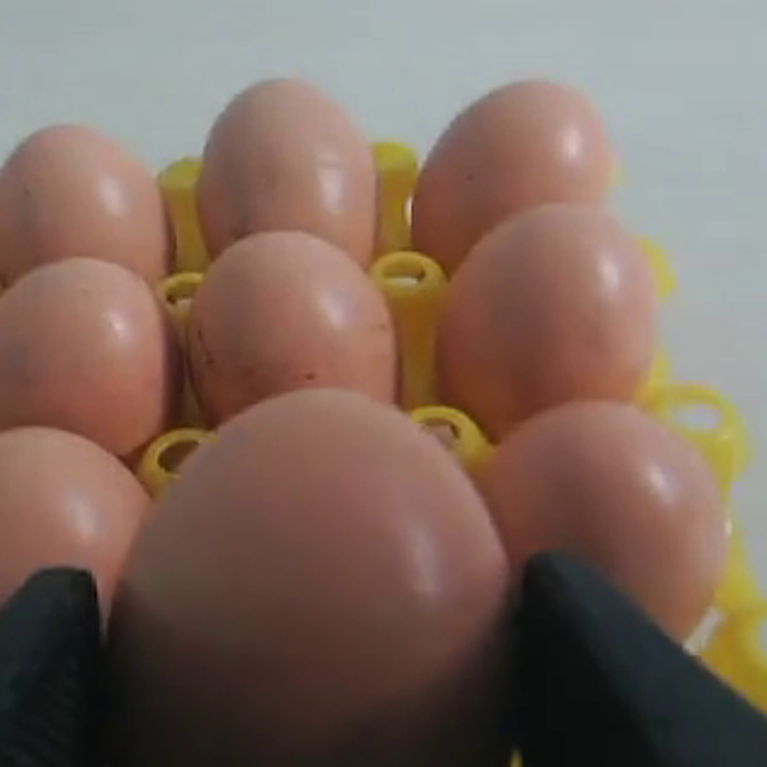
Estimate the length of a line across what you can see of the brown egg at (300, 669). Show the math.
Real size ≈ 3.6 cm
Edges: (112, 669), (502, 669)
Apparent size = 502 − 112 = 390 px
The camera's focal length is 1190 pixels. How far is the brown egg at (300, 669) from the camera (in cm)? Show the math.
Depth = focal length × real size ÷ apparent size = 1190 × 3.6 ÷ 390 = 11.0 cm
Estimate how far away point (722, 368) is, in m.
0.297
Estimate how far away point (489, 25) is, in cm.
42.1
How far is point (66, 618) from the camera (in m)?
0.104
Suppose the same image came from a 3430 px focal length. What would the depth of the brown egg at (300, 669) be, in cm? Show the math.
Depth = focal length × real size ÷ apparent size = 3430 × 3.6 ÷ 390 = 31.7 cm
